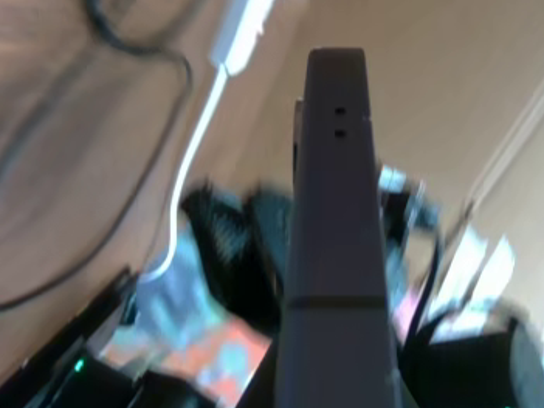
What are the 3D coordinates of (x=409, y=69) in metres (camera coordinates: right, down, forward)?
(0.244, -0.238, 0.858)

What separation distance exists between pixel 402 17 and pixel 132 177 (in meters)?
0.56

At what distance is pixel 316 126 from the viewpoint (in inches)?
3.92

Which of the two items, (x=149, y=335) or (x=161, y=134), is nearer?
(x=161, y=134)

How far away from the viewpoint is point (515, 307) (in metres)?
0.99

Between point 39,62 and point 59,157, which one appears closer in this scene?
point 39,62

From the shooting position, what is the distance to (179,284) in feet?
3.93

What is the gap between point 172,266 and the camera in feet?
3.86

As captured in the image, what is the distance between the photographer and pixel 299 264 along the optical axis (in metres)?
0.08

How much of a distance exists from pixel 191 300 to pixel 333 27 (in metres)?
0.69

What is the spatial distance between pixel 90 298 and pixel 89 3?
37.5cm

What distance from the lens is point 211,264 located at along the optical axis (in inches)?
12.49

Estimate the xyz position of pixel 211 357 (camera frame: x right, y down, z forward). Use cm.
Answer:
(-13.9, 36.5, 125.0)

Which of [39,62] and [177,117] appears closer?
[39,62]

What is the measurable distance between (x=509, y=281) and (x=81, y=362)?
0.80m

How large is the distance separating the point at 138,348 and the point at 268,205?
3.790ft

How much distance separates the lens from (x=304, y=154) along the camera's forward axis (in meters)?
0.09

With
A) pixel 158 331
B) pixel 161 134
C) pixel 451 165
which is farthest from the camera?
pixel 158 331

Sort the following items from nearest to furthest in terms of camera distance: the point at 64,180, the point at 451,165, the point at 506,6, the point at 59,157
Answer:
the point at 59,157 → the point at 64,180 → the point at 506,6 → the point at 451,165

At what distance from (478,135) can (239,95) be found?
0.44 meters

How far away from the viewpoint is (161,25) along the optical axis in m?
0.39

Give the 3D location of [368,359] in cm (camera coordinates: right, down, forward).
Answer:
(1.3, 2.1, 6.7)

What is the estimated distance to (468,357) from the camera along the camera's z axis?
10.98 inches
